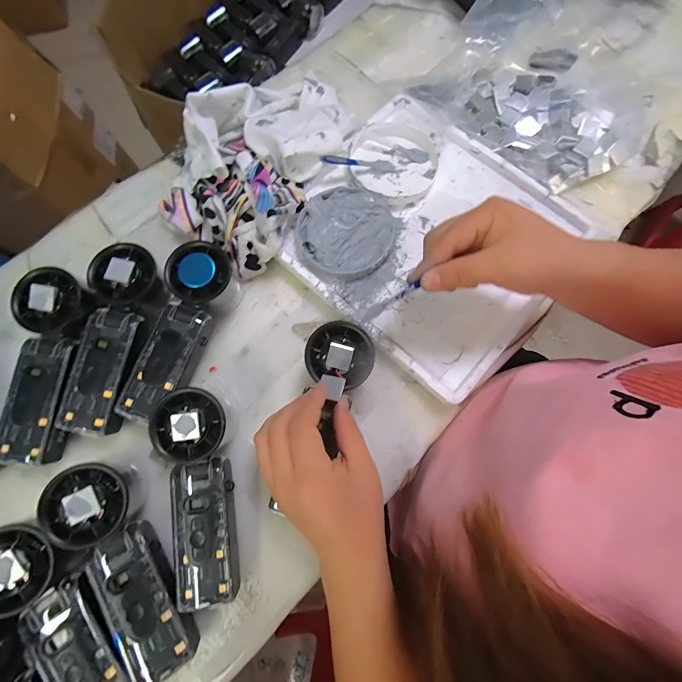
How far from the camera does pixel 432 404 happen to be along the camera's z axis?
1.092 ft

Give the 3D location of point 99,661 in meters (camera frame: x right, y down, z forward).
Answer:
(-0.176, 0.233, 0.248)

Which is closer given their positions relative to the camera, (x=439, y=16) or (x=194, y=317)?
(x=194, y=317)

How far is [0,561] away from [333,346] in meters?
0.28

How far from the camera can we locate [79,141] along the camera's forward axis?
82.8cm

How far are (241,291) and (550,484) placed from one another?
0.31 metres

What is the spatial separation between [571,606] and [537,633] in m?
0.02

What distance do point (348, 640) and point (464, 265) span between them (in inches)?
11.10

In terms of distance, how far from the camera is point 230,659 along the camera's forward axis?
28.0 cm

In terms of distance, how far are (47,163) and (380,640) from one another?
40.08 inches

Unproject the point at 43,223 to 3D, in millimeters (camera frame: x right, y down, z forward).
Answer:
(-730, -289, 837)

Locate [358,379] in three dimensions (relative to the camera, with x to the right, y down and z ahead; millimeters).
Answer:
(15, 33, 293)

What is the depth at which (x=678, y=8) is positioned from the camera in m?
0.43

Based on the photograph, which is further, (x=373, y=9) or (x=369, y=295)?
(x=373, y=9)

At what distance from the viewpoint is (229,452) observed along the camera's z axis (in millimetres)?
317

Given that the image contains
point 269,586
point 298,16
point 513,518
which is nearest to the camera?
point 513,518

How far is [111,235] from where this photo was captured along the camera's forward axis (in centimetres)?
37.2

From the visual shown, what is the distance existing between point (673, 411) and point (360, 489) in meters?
0.18

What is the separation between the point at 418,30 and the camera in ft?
1.48

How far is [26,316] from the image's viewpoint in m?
0.29

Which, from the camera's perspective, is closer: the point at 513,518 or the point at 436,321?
the point at 513,518

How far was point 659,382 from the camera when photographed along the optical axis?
193 millimetres

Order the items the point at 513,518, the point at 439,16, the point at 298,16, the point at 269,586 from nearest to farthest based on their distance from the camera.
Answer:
the point at 513,518
the point at 269,586
the point at 439,16
the point at 298,16
